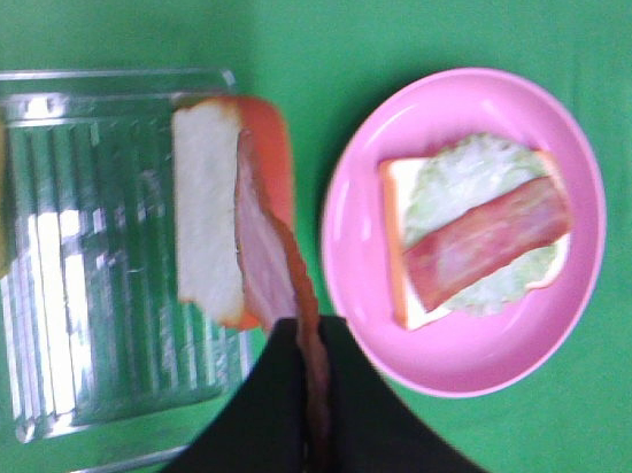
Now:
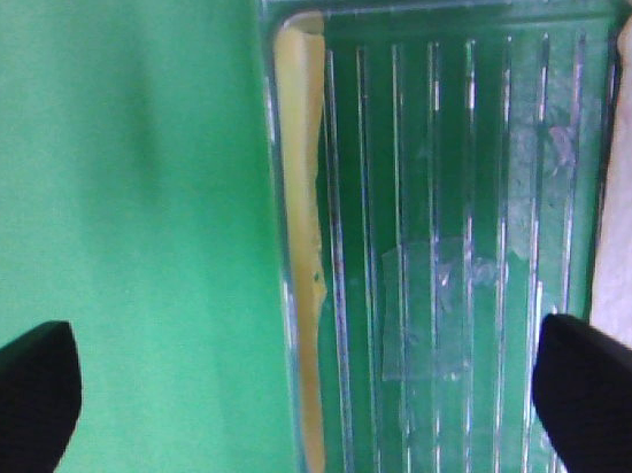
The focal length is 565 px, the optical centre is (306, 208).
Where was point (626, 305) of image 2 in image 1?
[184, 259]
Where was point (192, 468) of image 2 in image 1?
out of view
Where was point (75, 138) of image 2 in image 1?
out of view
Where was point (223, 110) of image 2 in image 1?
out of view
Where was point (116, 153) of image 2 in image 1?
out of view
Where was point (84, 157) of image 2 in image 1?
out of view
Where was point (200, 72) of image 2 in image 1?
out of view
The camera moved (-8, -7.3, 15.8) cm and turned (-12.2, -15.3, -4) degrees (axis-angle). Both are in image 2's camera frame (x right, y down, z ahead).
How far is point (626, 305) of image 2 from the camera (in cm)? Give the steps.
In image 1: (184, 259)
Lens distortion: small
With the camera's turn undone = (184, 259) rotated by (12.2, 15.3, 4) degrees = (338, 135)
Disparity in x = 338 - 626 = -288 px
Pixels from centre = 338 - 306 = 32 px
Depth = (focal length * move right - pixels from centre * move ahead) / disparity = (565 * (-8) - 32 * 15.8) / (-288) = (-4520 - 505.6) / (-288) = -5025.6 / (-288) = 17.5 cm
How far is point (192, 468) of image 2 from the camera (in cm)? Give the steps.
In image 1: out of view, so can't triangulate
Estimated depth ~ 21.0 cm
